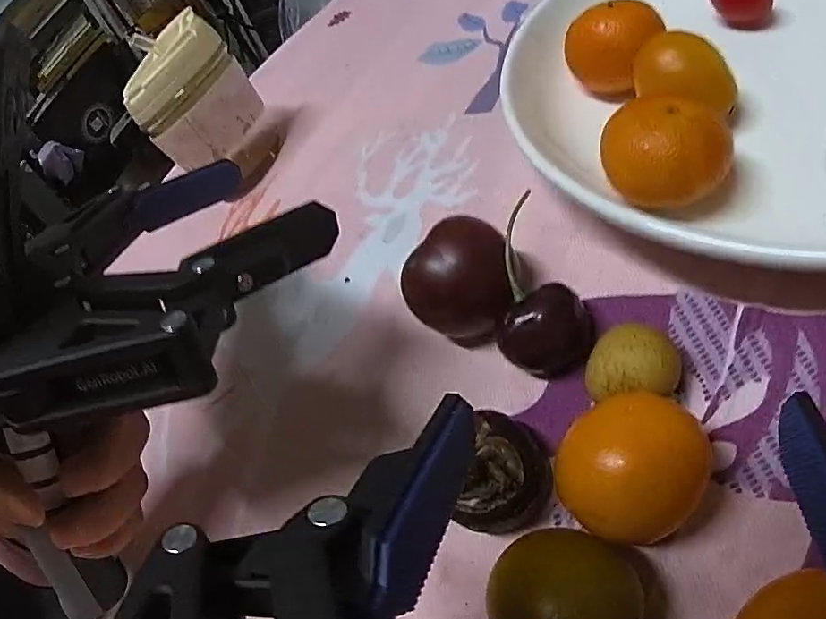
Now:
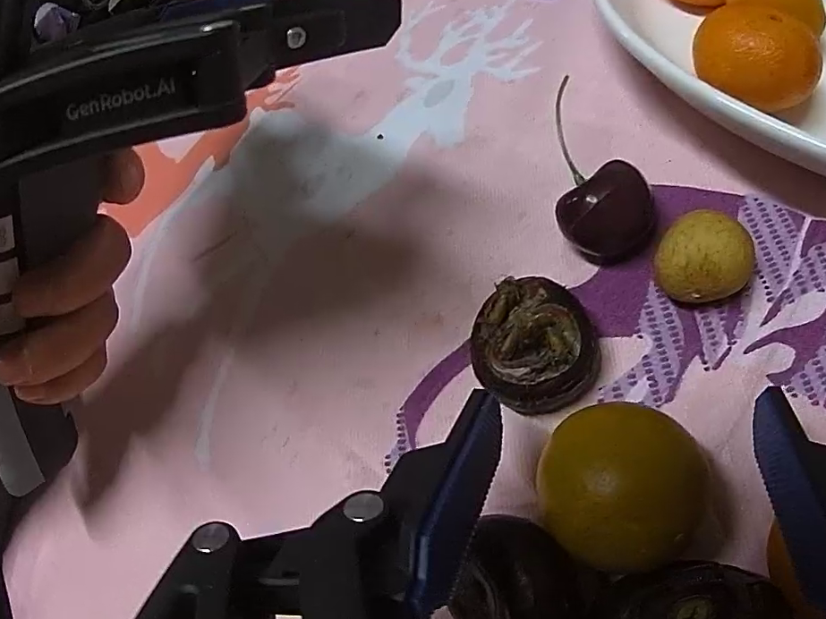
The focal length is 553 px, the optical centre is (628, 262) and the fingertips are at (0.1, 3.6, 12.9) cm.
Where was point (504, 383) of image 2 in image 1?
[462, 512]
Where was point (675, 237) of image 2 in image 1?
[596, 358]
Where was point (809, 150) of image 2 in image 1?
[719, 249]
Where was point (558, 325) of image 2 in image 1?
[500, 457]
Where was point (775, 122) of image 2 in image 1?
[677, 229]
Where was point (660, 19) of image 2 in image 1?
[578, 119]
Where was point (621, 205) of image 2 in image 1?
[548, 330]
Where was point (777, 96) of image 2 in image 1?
[685, 191]
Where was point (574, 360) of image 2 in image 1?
[520, 486]
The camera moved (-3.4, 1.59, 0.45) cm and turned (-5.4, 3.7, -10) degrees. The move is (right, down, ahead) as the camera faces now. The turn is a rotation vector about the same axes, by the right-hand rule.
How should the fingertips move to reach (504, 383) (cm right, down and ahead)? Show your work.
Match in image 1: (462, 512)
Lens distortion: too large to triangulate
Depth ≈ 13.4 cm
Right of the camera = (x − centre x) × depth ÷ focal length = (504 − 628) × 13.4 ÷ 553 = -3.0 cm
Down from the camera = (y − centre y) × depth ÷ focal length = (383 − 262) × 13.4 ÷ 553 = 2.9 cm
Offset = (right, down, depth) − fingertips = (-3.0, 2.9, 13.4) − (0.1, 3.6, 12.9) = (-3.1, -0.7, 0.5) cm
Between the fingers? maybe
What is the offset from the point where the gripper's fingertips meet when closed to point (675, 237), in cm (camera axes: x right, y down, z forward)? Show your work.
Match in image 1: (596, 358)
Lens distortion: small
With the camera's turn undone = (596, 358) rotated by (5.4, -3.7, 10) degrees = (549, 296)
Parallax in x = 549 − 675 = -126 px
Pixels from centre = 549 − 628 = -79 px
Depth = (focal length × move right − pixels from centre × move ahead) ÷ parallax = (553 × (-3.4) − (-79) × 0.45) ÷ (-126) = (-1880.2 − (-35.55)) ÷ (-126) = -1844.65 ÷ (-126) = 14.6 cm
Right of the camera = (x − centre x) × depth ÷ focal length = (675 − 628) × 14.6 ÷ 553 = 1.2 cm
Down from the camera = (y − centre y) × depth ÷ focal length = (237 − 262) × 14.6 ÷ 553 = -0.7 cm
Offset = (right, down, depth) − fingertips = (1.2, -0.7, 14.6) − (0.1, 3.6, 12.9) = (1.1, -4.3, 1.7) cm
Between the fingers? no
